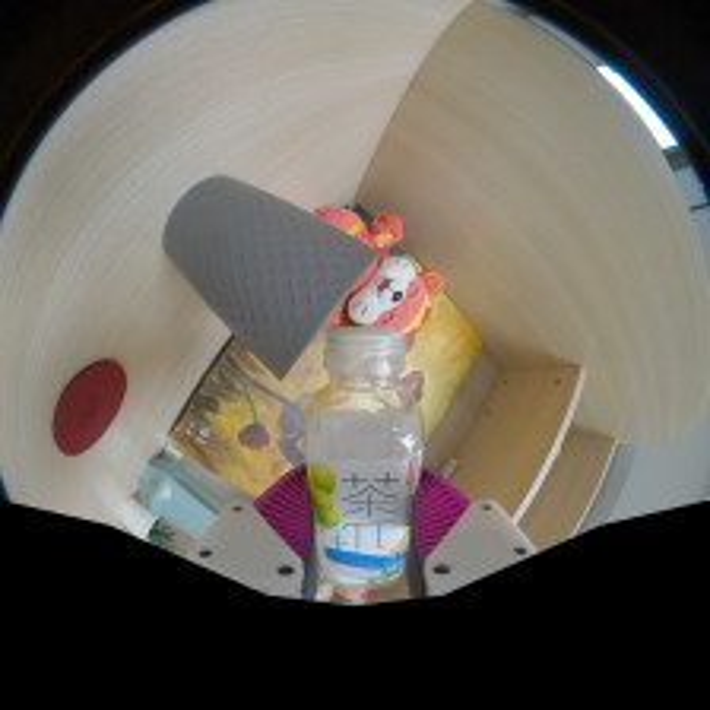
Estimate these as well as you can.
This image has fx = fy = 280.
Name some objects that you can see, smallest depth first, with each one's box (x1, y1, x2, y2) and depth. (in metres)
- gray textured cup: [165, 178, 377, 377], 0.106 m
- green potted plant: [149, 520, 174, 552], 0.270 m
- light blue container: [139, 456, 222, 539], 0.291 m
- red plush toy: [317, 209, 444, 336], 0.341 m
- yellow floral painting: [171, 292, 482, 494], 0.379 m
- wooden shelf: [450, 368, 583, 523], 0.439 m

